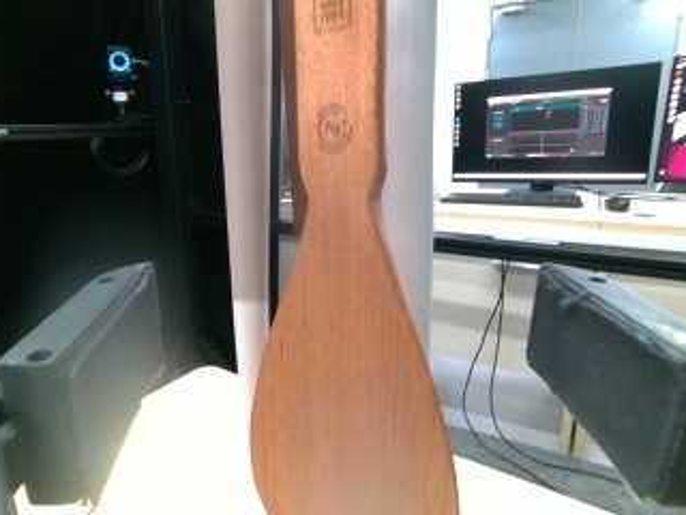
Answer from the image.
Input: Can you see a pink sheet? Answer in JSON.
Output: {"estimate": false}
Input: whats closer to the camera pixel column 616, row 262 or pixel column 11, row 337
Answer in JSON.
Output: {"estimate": "pixel column 616, row 262"}
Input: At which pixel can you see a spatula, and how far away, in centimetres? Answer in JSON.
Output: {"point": [348, 355], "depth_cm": 13.3}
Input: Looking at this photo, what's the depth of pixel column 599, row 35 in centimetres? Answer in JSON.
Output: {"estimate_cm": 348.9}
